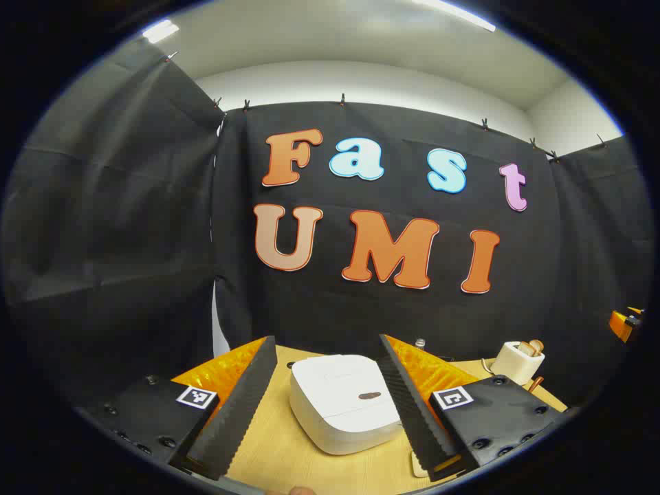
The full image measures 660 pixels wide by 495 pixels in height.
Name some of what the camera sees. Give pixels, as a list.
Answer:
- white rice cooker [343, 401]
- bench [289, 454]

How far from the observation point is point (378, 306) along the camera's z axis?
813 mm

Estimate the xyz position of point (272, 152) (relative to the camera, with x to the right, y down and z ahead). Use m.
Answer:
(-0.262, -0.495, 0.902)

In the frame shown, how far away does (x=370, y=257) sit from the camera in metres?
0.825

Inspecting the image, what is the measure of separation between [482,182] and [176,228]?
51.91 inches

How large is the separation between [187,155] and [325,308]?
0.963m

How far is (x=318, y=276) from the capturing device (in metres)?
0.842

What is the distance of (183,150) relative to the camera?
2.321 feet

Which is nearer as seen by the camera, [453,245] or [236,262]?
[453,245]

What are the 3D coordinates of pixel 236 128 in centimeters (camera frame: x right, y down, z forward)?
(-50.3, -73.0, 94.8)

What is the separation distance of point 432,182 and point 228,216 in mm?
920

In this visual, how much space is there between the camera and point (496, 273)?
747 mm

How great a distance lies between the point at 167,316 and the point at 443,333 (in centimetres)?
111.4

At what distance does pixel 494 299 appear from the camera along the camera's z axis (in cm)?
73.9

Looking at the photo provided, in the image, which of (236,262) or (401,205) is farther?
(236,262)

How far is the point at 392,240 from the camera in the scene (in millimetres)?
817

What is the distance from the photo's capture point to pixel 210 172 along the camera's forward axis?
0.919 m
